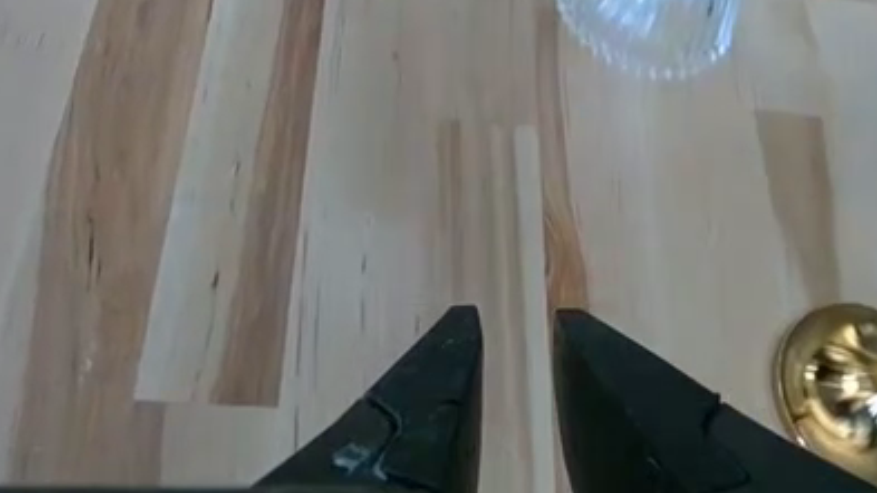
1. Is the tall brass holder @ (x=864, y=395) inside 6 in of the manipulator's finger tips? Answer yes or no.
No
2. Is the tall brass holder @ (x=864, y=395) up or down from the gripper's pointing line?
Down
